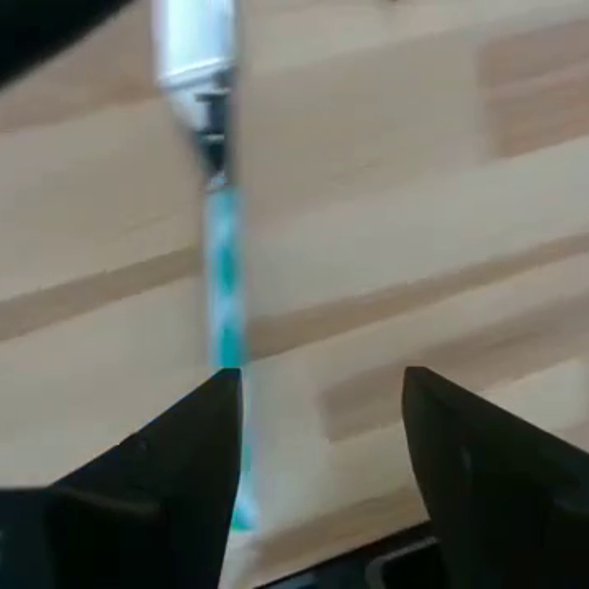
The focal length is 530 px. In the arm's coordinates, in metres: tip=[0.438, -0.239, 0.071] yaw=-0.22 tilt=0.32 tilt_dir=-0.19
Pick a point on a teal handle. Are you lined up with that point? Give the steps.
Teal handle: pixel (224, 295)
Spot straight below the gripper: (245, 289)
Offset right in the picture ~ -0.007 m
Offset up in the picture ~ -0.001 m
Picture right, in the arm's axes = (cos(yaw), sin(yaw)) = (cos(-0.22), sin(-0.22)) = (0.976, -0.218)
Picture up, in the arm's axes = (-sin(yaw), cos(yaw)) = (0.218, 0.976)
Move = offset right * picture right + offset up * picture up = -0.007 * (0.976, -0.218) + (-0.001) * (0.218, 0.976) = (-0.007, 0.001) m
Goal = tip + move = (0.438, -0.239) + (-0.007, 0.001) = (0.431, -0.238) m
Distance to move = sqrt((-0.007)**2 + 0.001**2) = 0.007 m
Lined up (within 0.02 m)? 0.007 < 0.02, so yes
